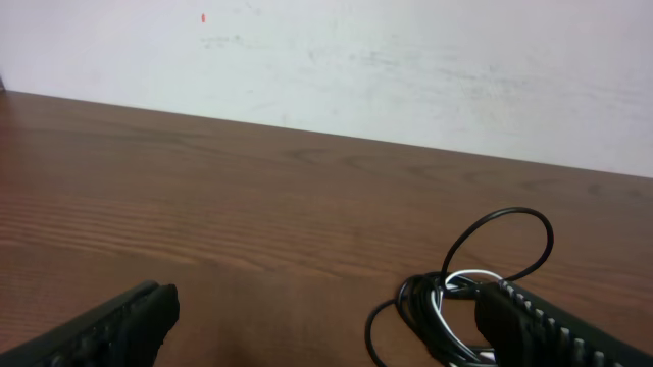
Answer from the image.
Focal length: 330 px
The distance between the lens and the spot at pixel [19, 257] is 28.9 cm.
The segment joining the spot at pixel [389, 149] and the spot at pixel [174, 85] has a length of 39.0 cm.
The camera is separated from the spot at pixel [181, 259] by 31.4 cm.
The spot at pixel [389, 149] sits 60.0 cm from the camera.
